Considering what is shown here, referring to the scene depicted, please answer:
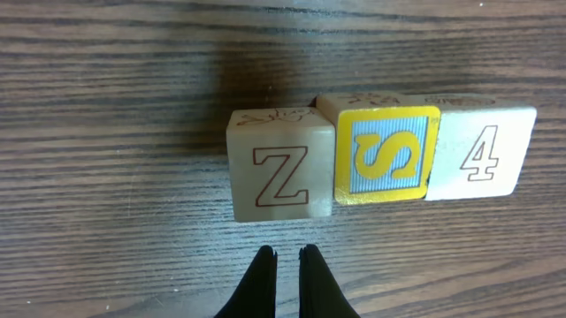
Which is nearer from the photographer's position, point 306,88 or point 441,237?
point 306,88

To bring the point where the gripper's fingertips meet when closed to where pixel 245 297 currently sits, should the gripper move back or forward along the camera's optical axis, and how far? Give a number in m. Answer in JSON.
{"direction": "back", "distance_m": 0.033}

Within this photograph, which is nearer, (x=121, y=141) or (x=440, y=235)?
(x=121, y=141)

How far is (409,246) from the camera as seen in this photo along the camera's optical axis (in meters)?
0.135

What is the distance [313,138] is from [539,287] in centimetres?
16.7

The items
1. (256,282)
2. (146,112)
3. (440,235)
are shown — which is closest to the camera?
(256,282)

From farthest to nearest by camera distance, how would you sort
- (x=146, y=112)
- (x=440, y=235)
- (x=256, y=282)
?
1. (x=440, y=235)
2. (x=146, y=112)
3. (x=256, y=282)

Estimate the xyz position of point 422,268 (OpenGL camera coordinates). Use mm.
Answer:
(68, -53, -141)

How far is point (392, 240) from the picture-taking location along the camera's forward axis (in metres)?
0.133

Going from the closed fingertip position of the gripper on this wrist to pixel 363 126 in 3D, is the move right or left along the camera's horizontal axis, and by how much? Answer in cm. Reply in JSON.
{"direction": "right", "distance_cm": 2.3}

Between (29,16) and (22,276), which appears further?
(22,276)

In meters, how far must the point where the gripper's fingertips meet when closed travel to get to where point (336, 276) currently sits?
0.055

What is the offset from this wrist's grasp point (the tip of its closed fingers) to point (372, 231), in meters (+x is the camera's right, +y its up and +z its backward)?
(0.041, 0.001, -0.035)

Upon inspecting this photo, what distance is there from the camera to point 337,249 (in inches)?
5.20

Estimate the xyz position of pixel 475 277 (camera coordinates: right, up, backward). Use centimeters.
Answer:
(9.9, -6.1, -14.6)

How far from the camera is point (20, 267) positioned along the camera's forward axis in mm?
121

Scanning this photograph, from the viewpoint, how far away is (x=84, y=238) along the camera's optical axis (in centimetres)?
11.8

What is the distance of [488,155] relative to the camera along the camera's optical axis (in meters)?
0.087

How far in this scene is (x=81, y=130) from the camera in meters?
0.103

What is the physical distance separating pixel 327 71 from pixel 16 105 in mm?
108

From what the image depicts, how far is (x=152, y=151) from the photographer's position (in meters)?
0.108

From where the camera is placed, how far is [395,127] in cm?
8.1

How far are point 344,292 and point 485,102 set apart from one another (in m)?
0.105

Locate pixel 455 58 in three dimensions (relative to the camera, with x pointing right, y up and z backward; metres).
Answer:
(0.064, 0.037, -0.105)

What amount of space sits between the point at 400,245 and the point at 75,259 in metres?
0.144

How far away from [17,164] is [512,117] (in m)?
0.167

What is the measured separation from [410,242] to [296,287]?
0.058 m
